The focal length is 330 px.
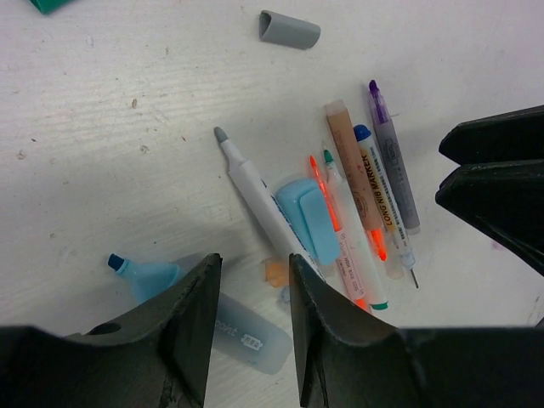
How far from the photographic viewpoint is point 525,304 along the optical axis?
13.97 inches

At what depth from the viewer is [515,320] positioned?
344 millimetres

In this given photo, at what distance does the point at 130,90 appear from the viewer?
0.13 m

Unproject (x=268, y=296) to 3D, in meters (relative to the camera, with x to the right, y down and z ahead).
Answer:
(-0.005, 0.048, 0.177)

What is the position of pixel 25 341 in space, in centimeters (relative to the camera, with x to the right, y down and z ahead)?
(-2.6, 1.4, 3.4)

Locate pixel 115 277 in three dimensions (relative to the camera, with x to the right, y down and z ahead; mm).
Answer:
(-67, 29, 137)

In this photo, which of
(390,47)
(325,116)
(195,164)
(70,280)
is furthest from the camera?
(390,47)

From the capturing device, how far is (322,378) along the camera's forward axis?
0.07m

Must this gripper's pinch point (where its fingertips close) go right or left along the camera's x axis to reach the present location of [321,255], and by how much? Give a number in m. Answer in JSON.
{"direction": "right", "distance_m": 0.032}

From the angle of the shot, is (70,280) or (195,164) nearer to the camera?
(70,280)

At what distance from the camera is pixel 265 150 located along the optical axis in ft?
0.55

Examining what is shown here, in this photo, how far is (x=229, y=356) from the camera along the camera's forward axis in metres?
0.17

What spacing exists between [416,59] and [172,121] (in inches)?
6.82

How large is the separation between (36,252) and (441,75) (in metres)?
0.27

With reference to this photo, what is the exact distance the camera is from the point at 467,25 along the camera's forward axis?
0.25 metres

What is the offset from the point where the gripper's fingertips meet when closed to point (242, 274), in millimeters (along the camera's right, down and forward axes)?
(-9, 10, 20)

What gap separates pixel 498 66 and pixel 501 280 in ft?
0.65

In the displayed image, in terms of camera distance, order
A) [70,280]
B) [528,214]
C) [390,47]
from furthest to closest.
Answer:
1. [390,47]
2. [70,280]
3. [528,214]

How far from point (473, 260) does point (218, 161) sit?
0.819 feet

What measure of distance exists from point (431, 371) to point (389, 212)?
0.625 feet

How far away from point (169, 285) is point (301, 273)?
0.06 metres

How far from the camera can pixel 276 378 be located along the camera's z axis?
18.6cm

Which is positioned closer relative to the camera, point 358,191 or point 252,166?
point 252,166

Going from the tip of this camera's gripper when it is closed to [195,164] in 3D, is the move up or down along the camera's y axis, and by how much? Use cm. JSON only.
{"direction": "up", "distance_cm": 4.3}

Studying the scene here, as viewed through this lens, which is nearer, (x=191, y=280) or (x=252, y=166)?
(x=191, y=280)

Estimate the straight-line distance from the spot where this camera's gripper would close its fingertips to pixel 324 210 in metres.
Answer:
0.05

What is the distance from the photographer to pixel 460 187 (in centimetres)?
9.8
